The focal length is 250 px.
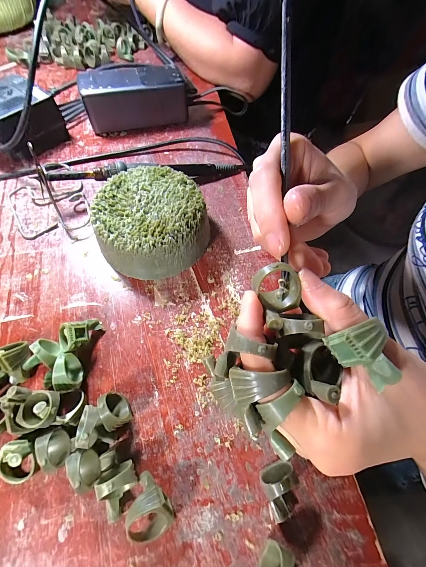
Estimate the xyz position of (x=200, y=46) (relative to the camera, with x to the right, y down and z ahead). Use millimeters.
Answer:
(-18, -350, 377)

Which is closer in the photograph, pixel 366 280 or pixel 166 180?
pixel 166 180

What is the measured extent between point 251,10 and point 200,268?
34.5 centimetres

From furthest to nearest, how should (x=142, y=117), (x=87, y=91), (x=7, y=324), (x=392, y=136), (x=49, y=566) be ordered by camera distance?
1. (x=142, y=117)
2. (x=87, y=91)
3. (x=392, y=136)
4. (x=7, y=324)
5. (x=49, y=566)

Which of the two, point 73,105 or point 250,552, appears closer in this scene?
point 250,552

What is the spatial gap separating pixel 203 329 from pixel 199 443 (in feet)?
0.275

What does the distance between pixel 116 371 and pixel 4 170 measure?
281 millimetres

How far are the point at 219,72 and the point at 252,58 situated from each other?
5.2 centimetres

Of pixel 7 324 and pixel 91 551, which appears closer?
pixel 91 551

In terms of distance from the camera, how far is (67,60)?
0.402 metres

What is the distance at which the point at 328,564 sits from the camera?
15.0 centimetres

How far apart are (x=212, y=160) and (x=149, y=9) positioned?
30.1 cm

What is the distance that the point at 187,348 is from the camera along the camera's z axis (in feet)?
0.688

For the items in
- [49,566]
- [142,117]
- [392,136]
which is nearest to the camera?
[49,566]

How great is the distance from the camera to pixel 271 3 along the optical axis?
0.312 m

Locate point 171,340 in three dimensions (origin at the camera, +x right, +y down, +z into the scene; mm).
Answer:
(-35, 48, 214)

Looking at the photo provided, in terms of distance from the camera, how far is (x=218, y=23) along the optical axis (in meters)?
0.364

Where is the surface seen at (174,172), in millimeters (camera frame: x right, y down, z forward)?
(-38, -109, 250)

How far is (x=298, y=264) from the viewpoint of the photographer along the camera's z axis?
0.465 ft

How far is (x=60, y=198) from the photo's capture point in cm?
28.4

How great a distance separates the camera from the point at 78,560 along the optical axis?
0.149 meters

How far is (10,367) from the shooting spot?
185mm

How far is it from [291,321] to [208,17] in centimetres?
47.3
